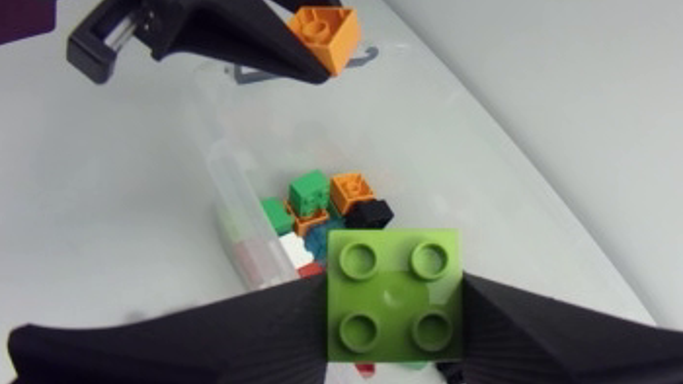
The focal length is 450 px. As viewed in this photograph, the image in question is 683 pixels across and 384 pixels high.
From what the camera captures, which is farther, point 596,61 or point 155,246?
point 596,61

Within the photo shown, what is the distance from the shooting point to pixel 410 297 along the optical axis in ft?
0.307

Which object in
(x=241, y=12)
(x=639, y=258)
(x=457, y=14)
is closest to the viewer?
(x=241, y=12)

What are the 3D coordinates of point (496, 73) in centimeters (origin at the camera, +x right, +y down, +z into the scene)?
(22.5, -17.4, 60.5)

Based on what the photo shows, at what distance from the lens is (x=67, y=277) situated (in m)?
0.327

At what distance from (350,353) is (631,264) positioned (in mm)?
549

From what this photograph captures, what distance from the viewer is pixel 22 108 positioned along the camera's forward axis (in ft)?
1.346

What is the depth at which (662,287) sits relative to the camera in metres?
0.455

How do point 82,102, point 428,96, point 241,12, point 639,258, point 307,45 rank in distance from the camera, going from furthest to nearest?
point 639,258 → point 82,102 → point 428,96 → point 307,45 → point 241,12

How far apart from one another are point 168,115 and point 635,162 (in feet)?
1.806

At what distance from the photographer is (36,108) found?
1.364 feet

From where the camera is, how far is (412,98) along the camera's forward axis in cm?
34.8

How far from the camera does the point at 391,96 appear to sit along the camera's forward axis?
0.362 meters

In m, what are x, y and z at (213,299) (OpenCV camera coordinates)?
(-0.109, 0.090, 0.358)

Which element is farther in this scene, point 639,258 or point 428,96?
point 639,258

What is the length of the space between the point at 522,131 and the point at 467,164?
30.1 cm

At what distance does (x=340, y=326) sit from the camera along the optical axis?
0.093 metres

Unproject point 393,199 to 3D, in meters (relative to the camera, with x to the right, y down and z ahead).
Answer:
(0.046, 0.007, 0.396)

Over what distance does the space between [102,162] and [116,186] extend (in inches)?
1.36

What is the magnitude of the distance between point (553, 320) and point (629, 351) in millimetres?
17

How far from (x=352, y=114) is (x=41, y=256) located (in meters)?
0.313

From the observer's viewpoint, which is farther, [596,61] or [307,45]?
[596,61]

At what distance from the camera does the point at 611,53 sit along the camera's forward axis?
0.442m
